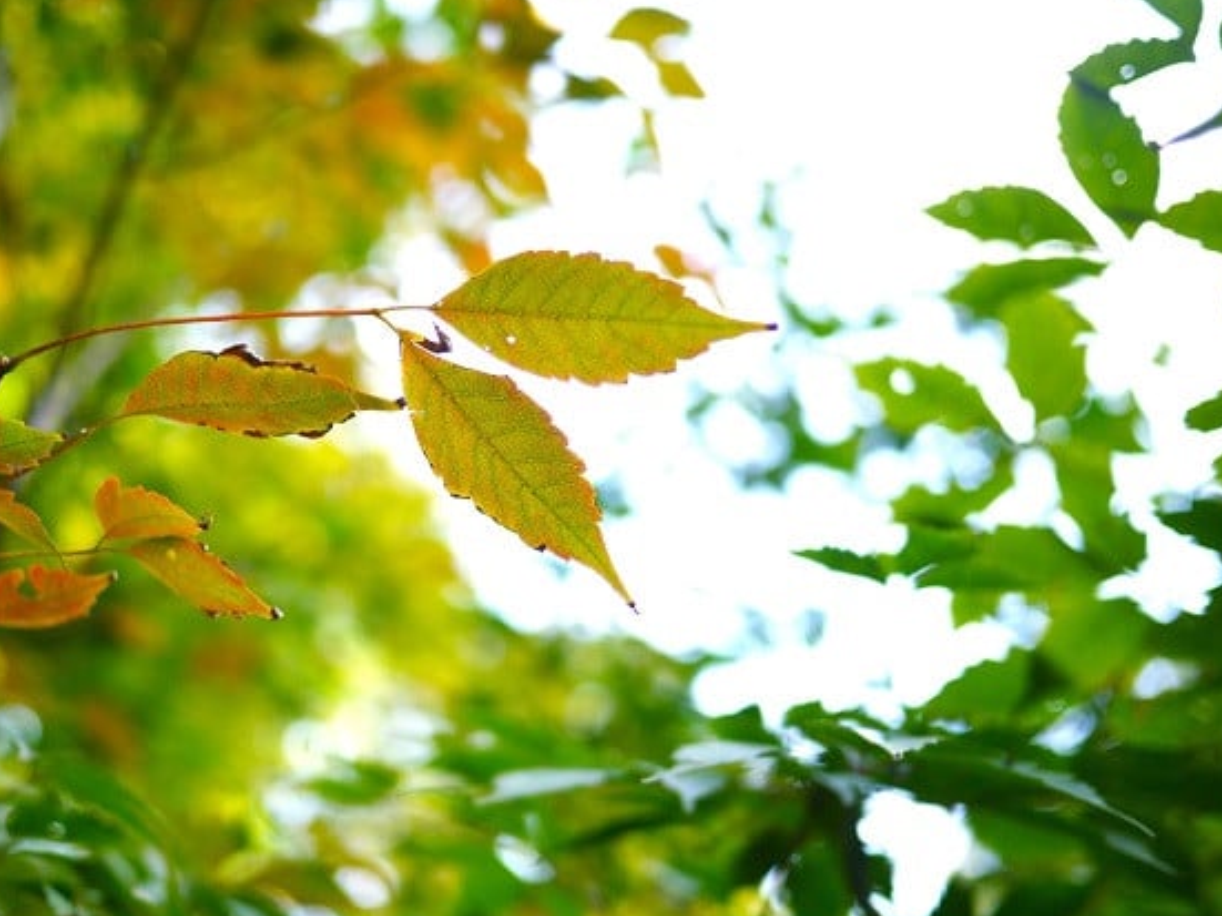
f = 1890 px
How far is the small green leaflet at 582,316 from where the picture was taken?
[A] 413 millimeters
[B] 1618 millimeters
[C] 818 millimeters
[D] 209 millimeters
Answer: A
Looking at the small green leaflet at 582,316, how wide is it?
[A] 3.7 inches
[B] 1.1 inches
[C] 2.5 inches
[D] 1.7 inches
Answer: B
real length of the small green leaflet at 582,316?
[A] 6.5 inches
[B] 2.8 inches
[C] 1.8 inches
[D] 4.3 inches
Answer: B
